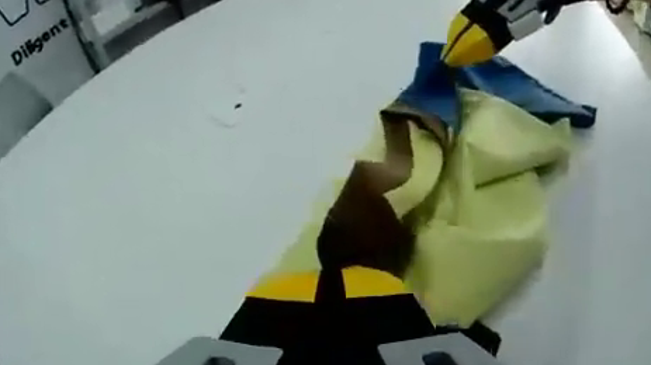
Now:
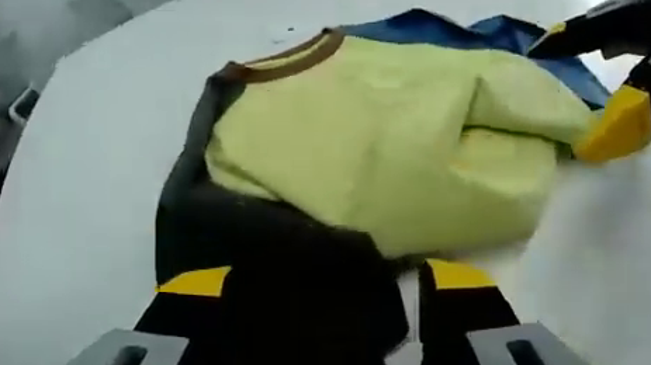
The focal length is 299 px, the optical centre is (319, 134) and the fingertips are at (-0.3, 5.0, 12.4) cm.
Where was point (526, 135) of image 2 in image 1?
[518, 174]
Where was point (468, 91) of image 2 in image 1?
[465, 159]
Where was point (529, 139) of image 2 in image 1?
[521, 176]
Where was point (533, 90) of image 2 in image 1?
[510, 129]
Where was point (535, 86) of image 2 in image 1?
[509, 124]
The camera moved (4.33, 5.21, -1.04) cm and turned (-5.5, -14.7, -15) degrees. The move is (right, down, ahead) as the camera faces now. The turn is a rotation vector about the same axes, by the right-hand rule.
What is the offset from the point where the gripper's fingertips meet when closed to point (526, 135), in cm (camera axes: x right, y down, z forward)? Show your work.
Match in image 1: (518, 174)
Lens distortion: large, but it has little effect on this depth
Without the rotation = (518, 174) rotated by (5.5, 14.7, 15) degrees = (629, 224)
Shift in x = 629 - 526 = 103 px
Pixels from centre = 629 - 319 = 310 px
Depth = (focal length × move right - pixels from centre × move ahead) / shift = (299 × 4.33 - 310 × (-1.04)) / 103 = (1294.67 - (-322.4)) / 103 = 1617.07 / 103 = 15.7 cm
Right of the camera ≈ 13.2 cm
Down from the camera ≈ 0.1 cm
Offset = (right, down, depth) - fingertips = (13.2, 0.1, 15.7) - (-0.3, 5.0, 12.4) = (13.5, -4.9, 3.3) cm
Between the fingers? no
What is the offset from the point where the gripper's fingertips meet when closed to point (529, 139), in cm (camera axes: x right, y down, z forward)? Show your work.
Match in image 1: (521, 176)
Lens distortion: large, but it has little effect on this depth
Without the rotation = (521, 176) rotated by (5.5, 14.7, 15) degrees = (632, 227)
Shift in x = 632 - 529 = 103 px
Pixels from centre = 632 - 319 = 313 px
Depth = (focal length × move right - pixels from centre × move ahead) / shift = (299 × 4.33 - 313 × (-1.04)) / 103 = (1294.67 - (-325.52)) / 103 = 1620.19 / 103 = 15.7 cm
Right of the camera ≈ 13.5 cm
Down from the camera ≈ 0.3 cm
Offset = (right, down, depth) - fingertips = (13.5, 0.3, 15.7) - (-0.3, 5.0, 12.4) = (13.8, -4.7, 3.3) cm
Between the fingers? no
